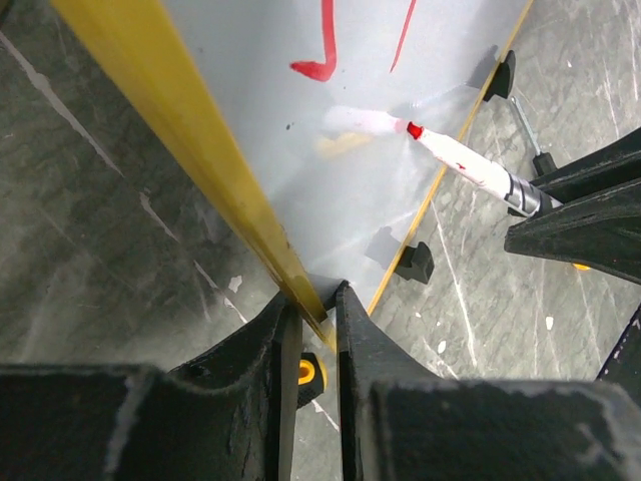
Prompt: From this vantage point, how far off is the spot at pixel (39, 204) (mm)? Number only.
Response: 193

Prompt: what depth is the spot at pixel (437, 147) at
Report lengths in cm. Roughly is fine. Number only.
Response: 13

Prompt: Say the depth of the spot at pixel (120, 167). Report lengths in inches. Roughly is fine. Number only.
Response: 8

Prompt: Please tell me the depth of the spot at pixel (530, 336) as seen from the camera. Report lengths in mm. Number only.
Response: 315

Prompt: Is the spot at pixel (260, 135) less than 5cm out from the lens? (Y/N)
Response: N

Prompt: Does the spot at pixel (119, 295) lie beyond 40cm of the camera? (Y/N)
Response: N

